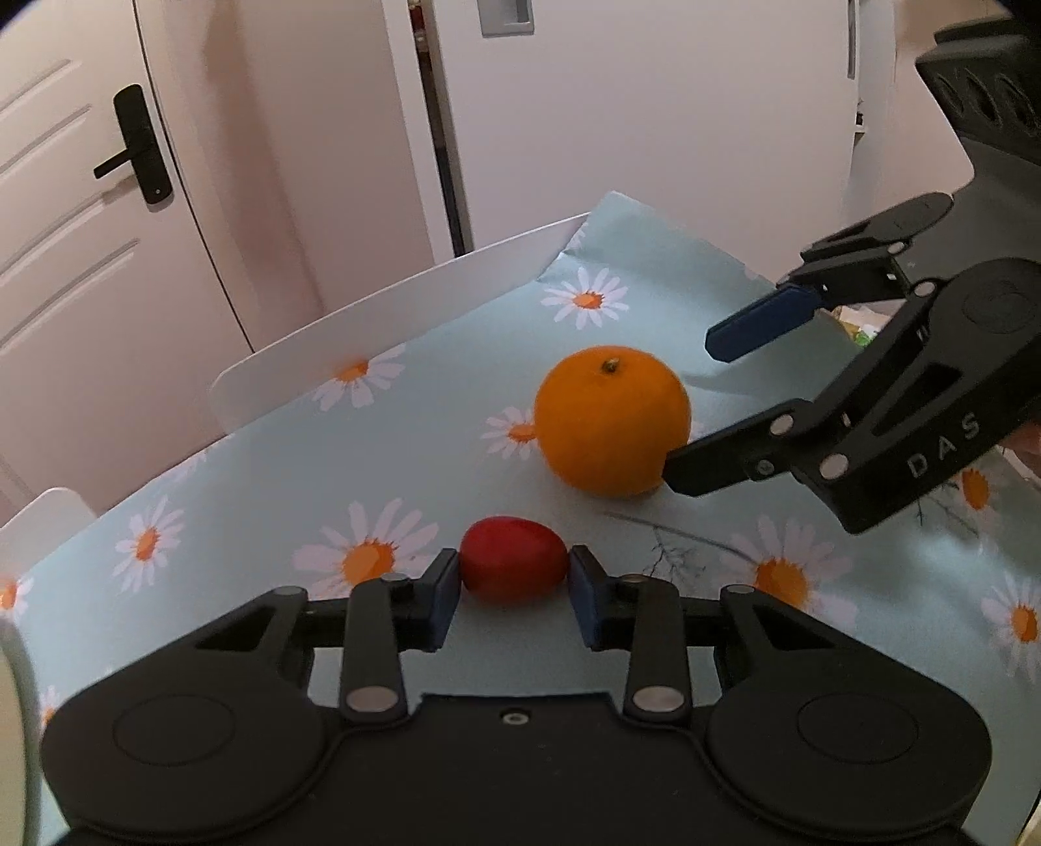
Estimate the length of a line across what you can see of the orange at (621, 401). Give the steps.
Actual span ≈ 5.5 cm
Edges: (568, 484), (651, 356)
Apparent span = √((651 − 568)² + (484 − 356)²) = 153 px
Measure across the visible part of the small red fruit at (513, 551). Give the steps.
Actual span ≈ 2.6 cm
Edges: (513, 517), (513, 602)
Apparent span = 602 − 517 = 85 px
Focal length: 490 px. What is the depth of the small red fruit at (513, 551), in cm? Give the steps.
Distance = focal length × actual span ÷ apparent span = 490 × 2.6 ÷ 85 = 15.0 cm
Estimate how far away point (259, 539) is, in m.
0.188
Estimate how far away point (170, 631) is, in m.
0.158
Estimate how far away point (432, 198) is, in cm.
30.5
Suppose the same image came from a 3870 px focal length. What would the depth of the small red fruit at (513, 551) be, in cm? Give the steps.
Distance = focal length × actual span ÷ apparent span = 3870 × 2.6 ÷ 85 = 118.4 cm
